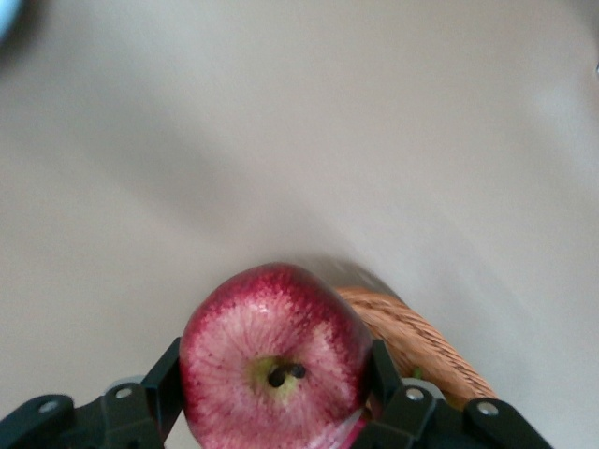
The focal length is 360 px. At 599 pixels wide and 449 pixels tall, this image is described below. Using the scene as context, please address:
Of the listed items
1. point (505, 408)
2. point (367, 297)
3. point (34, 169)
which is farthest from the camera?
point (34, 169)

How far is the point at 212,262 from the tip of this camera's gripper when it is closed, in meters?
0.210

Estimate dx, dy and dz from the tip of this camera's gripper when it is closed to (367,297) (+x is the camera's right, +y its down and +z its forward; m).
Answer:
(0.065, -0.004, 0.141)

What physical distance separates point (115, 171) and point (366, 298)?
254mm

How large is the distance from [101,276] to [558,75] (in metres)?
0.489

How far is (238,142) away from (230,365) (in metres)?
0.258

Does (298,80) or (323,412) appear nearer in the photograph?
(323,412)

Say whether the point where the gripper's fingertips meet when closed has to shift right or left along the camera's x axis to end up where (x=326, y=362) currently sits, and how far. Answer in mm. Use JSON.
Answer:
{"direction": "right", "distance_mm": 18}

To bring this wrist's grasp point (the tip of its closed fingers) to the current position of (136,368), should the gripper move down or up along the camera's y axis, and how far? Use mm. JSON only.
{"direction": "down", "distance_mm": 81}

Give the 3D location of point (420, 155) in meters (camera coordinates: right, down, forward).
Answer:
(0.116, -0.072, 0.356)

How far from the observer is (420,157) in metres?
0.357

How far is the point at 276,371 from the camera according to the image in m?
0.118

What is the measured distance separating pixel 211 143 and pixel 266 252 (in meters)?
0.115

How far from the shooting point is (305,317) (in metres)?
0.119

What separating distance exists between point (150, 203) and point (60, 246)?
0.095 metres

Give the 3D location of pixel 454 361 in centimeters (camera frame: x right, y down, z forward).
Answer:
(14.1, 12.4, 33.5)

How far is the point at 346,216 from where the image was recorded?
36.0 cm

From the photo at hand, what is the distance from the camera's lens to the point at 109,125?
32.6 cm

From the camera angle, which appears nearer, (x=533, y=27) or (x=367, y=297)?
(x=367, y=297)

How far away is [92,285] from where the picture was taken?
0.350 metres

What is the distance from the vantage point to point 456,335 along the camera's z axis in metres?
0.394

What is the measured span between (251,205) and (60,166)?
17.7cm

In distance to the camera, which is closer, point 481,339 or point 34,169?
point 34,169

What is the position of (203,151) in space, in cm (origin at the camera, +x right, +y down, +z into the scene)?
(-9.2, -7.2, 33.7)

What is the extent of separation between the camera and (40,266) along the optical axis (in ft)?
1.124

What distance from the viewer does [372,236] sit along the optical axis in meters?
0.366

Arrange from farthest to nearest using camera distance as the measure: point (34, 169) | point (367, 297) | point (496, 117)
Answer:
point (496, 117) > point (34, 169) > point (367, 297)
